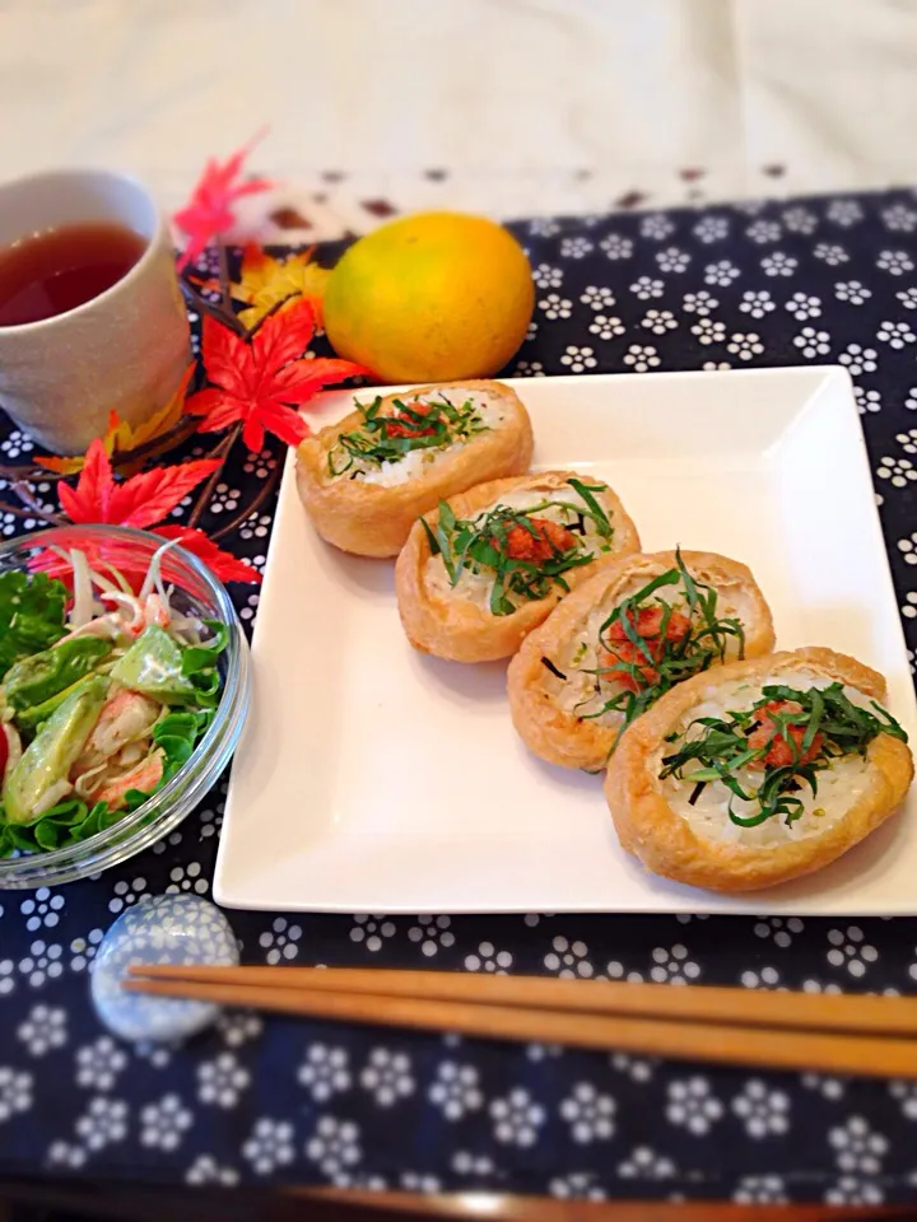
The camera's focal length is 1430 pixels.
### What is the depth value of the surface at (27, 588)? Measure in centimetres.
40.5 cm

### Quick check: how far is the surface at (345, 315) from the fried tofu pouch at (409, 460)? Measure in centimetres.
6.6 cm

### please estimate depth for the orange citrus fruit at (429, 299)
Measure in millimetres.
445 mm

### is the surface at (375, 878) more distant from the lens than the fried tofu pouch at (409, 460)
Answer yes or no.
No

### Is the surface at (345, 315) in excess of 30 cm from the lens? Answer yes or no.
Yes

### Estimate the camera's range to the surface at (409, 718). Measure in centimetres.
40.8 cm

